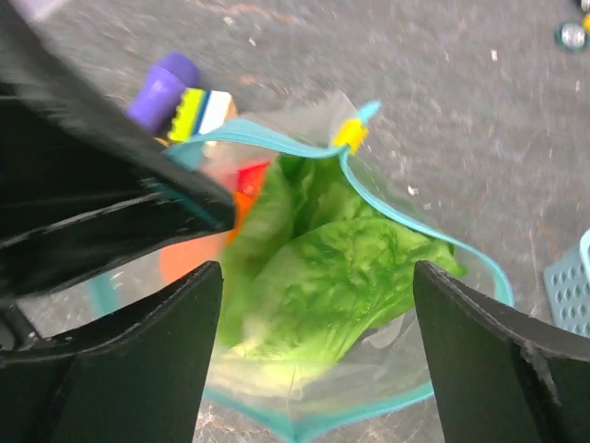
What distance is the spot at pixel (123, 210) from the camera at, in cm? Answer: 13.6cm.
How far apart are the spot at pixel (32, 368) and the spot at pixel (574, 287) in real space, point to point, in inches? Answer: 14.3in.
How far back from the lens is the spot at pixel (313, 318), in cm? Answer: 21.3cm.
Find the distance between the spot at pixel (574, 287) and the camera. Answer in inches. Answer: 12.0in.
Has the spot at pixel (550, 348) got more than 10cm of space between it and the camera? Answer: No.
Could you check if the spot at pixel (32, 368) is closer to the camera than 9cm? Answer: Yes.
